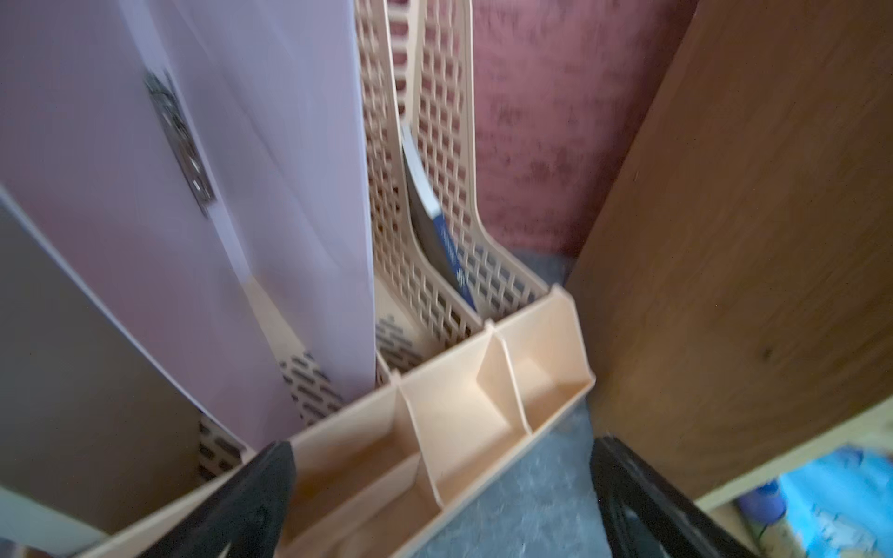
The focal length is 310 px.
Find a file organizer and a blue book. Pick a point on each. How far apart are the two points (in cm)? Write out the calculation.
File organizer: at (410, 471), depth ~ 18.9 cm
Blue book: at (426, 212), depth ~ 20.2 cm
Difference in the image plane ~ 15.0 cm
Depth difference = 20.2 - 18.9 = 1.3 cm
Total distance = sqrt(difference in the image plane**2 + depth difference**2) = sqrt(15.0**2 + 1.3**2) = 15.1 cm
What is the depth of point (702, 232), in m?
0.198
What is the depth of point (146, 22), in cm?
20.8
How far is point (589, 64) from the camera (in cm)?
36.1
